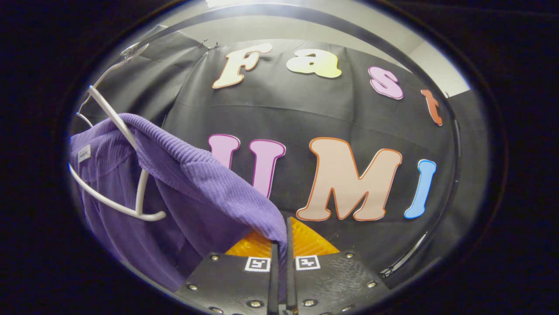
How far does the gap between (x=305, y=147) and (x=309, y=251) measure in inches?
14.11

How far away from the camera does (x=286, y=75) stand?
1.540ft

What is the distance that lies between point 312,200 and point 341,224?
0.520 feet

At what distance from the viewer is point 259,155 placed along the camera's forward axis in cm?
42.7

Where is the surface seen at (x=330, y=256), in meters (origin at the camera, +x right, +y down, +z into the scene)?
(0.030, 0.065, 0.061)

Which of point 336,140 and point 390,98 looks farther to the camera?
point 390,98

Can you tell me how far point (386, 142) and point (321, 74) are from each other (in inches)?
15.72

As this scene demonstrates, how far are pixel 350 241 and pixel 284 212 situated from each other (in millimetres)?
298

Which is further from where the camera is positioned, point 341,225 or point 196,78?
point 196,78

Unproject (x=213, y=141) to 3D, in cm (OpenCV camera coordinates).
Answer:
(-24.6, -8.0, 46.5)

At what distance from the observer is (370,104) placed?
42.4 centimetres

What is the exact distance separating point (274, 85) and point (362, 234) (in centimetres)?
73.0

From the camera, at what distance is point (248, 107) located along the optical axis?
1.494ft

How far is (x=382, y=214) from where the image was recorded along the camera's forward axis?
0.39m

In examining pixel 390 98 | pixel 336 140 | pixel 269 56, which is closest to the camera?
pixel 336 140

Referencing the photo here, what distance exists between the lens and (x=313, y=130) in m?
0.41

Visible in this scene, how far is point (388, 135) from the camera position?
396mm

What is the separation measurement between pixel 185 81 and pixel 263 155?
67.0 centimetres

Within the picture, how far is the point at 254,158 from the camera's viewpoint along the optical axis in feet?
1.42

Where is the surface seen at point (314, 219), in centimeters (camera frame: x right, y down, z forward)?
(10.5, 20.9, 39.3)

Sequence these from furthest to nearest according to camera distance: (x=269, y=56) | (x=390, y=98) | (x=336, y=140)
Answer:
(x=269, y=56)
(x=390, y=98)
(x=336, y=140)

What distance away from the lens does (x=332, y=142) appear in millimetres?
374
